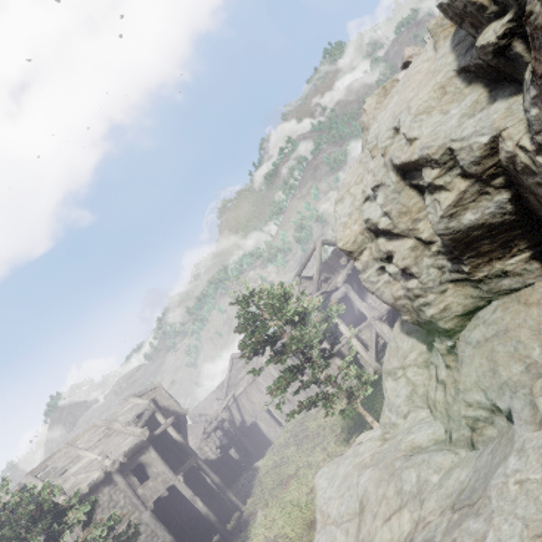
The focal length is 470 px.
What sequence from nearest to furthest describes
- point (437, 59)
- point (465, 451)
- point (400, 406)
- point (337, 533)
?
point (437, 59)
point (465, 451)
point (337, 533)
point (400, 406)

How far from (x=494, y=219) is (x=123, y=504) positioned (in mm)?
25046

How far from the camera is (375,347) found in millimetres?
26473

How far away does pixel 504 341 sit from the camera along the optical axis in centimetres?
675

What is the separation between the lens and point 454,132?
5.86 metres

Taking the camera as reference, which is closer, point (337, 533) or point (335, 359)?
point (337, 533)

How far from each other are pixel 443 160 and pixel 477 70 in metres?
1.16

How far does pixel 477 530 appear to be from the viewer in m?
5.19

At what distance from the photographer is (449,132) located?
5933 millimetres

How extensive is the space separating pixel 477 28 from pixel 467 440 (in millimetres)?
5892

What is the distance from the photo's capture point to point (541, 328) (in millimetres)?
6187

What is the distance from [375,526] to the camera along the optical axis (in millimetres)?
8369

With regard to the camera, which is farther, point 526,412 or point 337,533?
point 337,533

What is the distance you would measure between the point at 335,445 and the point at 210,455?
27623mm

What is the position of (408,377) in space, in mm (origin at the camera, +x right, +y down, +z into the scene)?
(3221, 2461, 10985)

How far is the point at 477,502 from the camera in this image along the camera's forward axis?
18.4 ft

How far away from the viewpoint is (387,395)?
1182cm

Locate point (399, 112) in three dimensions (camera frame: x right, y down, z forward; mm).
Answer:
(2051, -2516, 7333)

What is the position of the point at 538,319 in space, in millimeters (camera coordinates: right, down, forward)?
(3643, 655, 6307)

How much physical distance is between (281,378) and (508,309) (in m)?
10.9

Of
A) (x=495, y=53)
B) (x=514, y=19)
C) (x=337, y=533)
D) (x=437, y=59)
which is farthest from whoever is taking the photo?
(x=337, y=533)

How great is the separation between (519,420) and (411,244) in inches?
124

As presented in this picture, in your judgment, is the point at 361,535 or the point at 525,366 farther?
the point at 361,535
